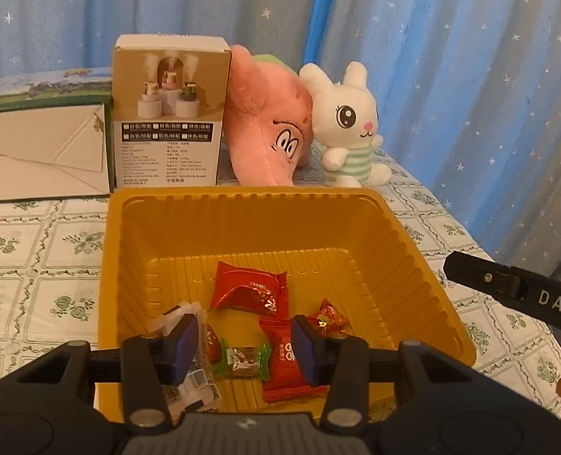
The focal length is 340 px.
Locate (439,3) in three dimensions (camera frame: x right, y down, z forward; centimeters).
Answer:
(35.2, -47.9, 54.3)

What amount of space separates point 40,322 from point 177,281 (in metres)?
0.13

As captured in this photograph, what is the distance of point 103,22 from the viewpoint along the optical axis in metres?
0.54

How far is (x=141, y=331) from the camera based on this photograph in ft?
0.75

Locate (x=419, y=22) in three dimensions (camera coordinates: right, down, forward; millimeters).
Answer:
(301, -428, 567)

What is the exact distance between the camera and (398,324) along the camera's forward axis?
0.974 ft

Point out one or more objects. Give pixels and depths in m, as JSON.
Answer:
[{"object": "orange tray", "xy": [412, 270], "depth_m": 0.294}]

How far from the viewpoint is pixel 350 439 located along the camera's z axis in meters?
0.05

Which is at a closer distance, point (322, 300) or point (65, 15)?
point (322, 300)

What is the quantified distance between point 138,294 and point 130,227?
59 mm

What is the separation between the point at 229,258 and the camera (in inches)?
13.00

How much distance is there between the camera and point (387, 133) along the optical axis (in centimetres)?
73.4

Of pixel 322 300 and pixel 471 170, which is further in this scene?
pixel 471 170

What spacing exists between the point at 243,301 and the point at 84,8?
66.5 cm

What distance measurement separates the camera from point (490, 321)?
34.5cm

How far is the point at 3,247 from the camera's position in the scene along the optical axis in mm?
269

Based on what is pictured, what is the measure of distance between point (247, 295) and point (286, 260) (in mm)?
85

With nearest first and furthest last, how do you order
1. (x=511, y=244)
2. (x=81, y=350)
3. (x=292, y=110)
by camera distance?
(x=81, y=350), (x=292, y=110), (x=511, y=244)
